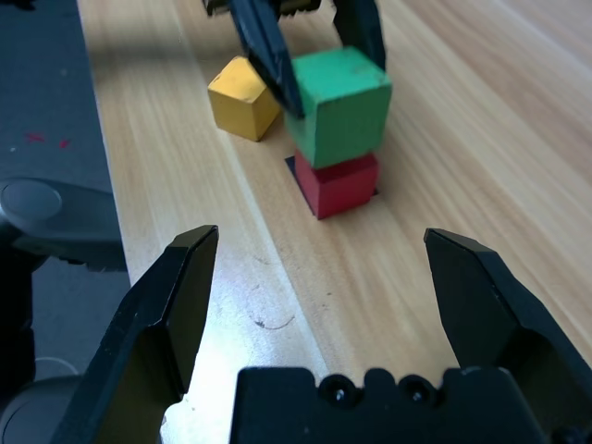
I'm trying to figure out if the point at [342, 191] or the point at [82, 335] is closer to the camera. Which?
the point at [342, 191]
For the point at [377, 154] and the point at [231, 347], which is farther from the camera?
the point at [377, 154]
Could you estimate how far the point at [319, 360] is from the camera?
191mm
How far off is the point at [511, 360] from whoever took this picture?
82mm
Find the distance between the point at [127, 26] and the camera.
366mm
